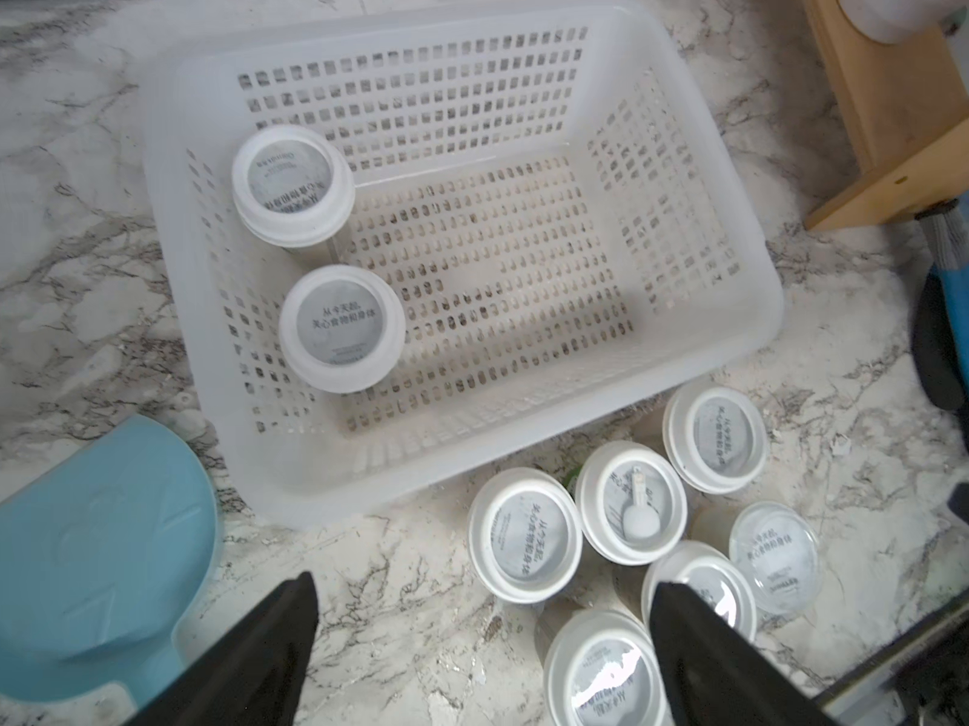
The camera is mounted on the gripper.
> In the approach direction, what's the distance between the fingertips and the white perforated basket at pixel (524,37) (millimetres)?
298
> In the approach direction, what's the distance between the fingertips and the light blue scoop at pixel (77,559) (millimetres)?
115
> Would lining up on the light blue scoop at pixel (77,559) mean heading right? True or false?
false
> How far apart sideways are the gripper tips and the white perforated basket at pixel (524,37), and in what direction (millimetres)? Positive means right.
+30
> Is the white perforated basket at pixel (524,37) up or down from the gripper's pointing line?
up
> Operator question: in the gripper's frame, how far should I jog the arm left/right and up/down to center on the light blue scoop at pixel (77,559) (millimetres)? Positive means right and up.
(-254, -126)
